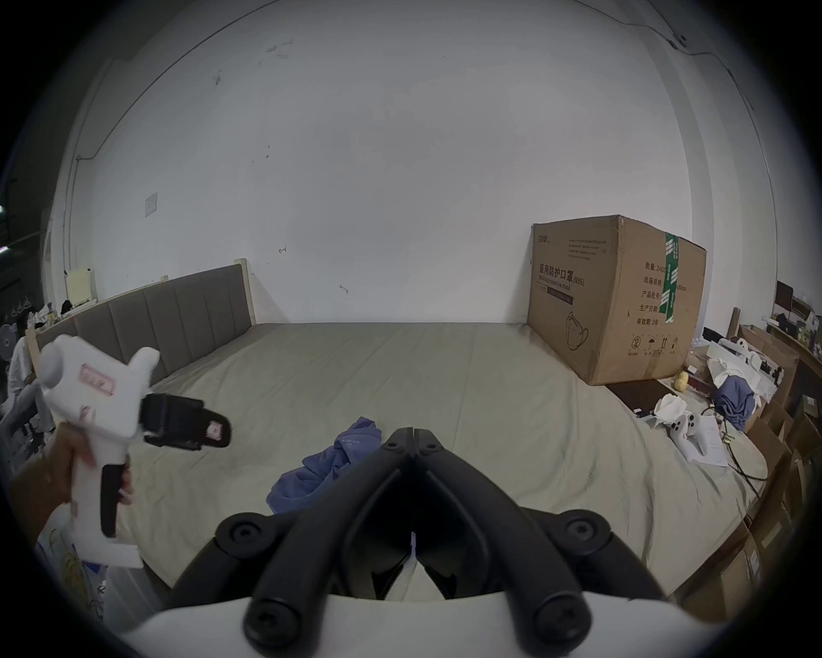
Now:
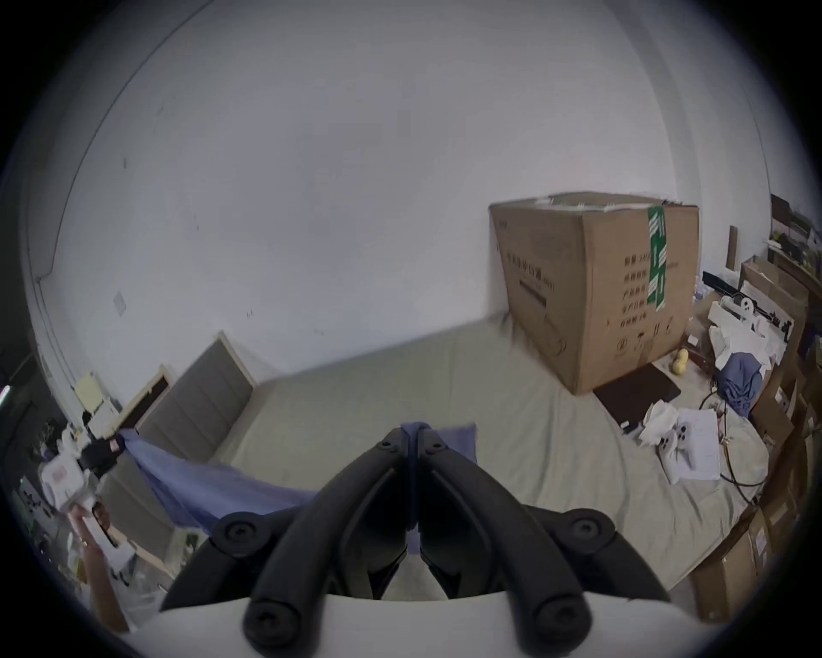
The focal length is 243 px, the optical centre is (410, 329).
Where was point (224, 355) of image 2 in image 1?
[238, 282]
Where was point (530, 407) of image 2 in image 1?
[549, 384]
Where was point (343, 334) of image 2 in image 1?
[366, 298]
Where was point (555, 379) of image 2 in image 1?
[571, 371]
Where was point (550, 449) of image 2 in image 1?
[572, 417]
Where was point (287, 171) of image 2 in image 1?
[373, 136]
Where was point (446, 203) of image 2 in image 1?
[498, 209]
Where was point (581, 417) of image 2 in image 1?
[597, 400]
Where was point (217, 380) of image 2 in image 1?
[222, 299]
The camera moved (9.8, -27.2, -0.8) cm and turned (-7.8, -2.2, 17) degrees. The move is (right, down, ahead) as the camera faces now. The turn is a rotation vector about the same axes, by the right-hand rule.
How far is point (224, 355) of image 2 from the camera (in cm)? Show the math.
Match in image 1: (238, 282)
Lens distortion: too large to triangulate
Estimated depth ≈ 110.3 cm
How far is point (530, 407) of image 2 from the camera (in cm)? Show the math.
Match in image 1: (549, 384)
Lens distortion: too large to triangulate
Estimated depth ≈ 61.6 cm
